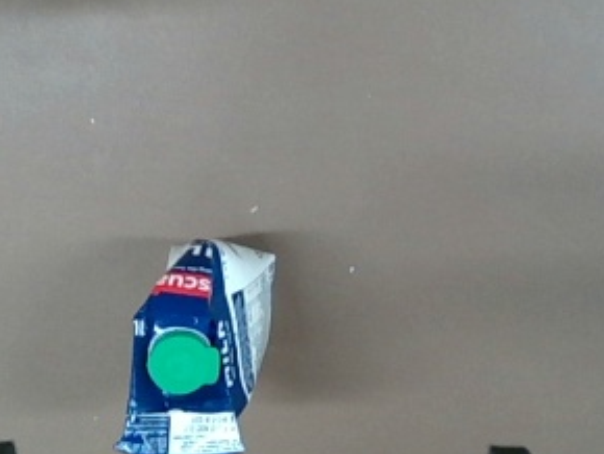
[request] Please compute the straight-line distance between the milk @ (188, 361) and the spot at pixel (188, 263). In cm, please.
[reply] 5.9 centimeters
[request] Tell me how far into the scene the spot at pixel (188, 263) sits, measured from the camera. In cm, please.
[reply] 44.3 centimeters
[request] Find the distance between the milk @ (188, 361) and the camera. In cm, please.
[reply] 40.8 centimeters
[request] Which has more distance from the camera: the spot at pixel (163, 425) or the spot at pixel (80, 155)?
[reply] the spot at pixel (80, 155)
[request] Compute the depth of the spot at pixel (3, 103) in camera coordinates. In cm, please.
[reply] 57.1 centimeters
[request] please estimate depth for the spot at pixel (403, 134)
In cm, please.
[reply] 57.7 centimeters
